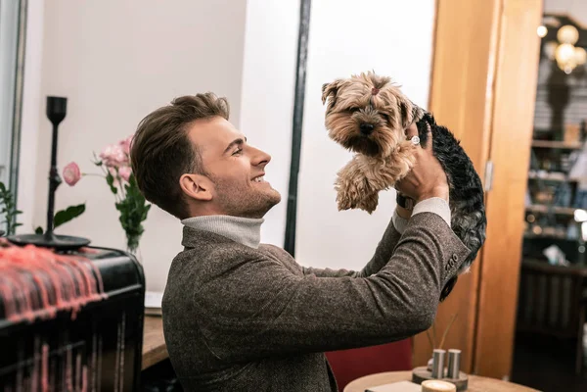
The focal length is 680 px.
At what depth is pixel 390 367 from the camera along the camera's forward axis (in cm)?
287

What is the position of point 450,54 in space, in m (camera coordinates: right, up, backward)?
(0.73, 0.66, -3.16)

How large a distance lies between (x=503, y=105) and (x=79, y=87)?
1907 mm

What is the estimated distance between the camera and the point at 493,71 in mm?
3145

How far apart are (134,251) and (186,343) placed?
49.2 inches

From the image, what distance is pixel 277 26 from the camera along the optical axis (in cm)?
295

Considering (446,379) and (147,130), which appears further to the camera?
(446,379)

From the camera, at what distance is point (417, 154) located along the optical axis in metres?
1.59

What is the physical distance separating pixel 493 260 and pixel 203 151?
2.20 metres

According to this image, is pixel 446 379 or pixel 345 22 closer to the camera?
pixel 446 379

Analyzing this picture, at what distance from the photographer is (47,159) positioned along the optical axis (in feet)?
9.11

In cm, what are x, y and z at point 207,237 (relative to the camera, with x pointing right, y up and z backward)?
(-18, -9, -142)

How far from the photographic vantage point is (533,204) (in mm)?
5242

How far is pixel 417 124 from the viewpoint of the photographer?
174 centimetres

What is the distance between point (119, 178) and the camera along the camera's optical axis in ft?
8.05

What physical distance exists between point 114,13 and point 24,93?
481 millimetres

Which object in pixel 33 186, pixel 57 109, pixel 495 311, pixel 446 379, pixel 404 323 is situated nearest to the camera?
pixel 404 323

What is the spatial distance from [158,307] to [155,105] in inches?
32.1

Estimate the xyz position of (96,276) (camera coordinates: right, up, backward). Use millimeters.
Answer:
(-296, -121, -1016)

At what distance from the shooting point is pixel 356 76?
175 centimetres

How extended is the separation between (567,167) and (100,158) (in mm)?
4282

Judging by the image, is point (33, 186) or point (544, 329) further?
point (544, 329)

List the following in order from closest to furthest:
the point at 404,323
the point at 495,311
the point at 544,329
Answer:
1. the point at 404,323
2. the point at 495,311
3. the point at 544,329
